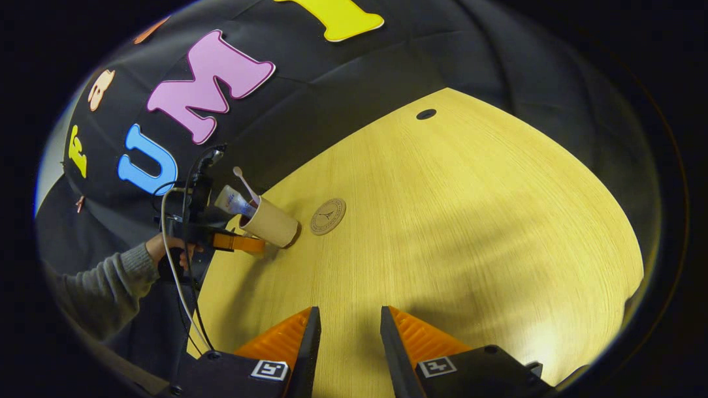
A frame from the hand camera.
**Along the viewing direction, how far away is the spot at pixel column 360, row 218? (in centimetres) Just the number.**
32.8

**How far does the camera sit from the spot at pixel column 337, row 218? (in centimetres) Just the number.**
36.3

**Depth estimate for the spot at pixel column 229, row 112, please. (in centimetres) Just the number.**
48.1

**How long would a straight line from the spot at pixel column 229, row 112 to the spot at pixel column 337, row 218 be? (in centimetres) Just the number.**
47.8

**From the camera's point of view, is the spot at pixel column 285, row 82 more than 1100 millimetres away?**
No

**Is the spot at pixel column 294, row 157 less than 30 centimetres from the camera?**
No

